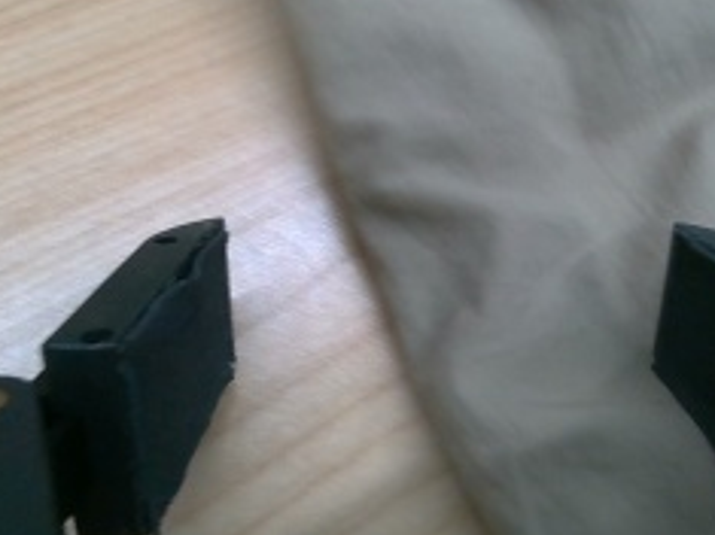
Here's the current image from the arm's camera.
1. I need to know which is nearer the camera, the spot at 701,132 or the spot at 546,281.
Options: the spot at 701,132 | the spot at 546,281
the spot at 546,281
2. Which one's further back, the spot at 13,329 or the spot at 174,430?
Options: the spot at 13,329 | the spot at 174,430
the spot at 13,329
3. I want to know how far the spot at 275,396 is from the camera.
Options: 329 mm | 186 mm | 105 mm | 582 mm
105 mm
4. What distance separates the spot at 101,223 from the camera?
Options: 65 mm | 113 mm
113 mm
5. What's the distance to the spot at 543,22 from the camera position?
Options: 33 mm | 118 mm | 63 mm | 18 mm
118 mm
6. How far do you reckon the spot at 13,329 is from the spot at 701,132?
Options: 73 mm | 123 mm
123 mm
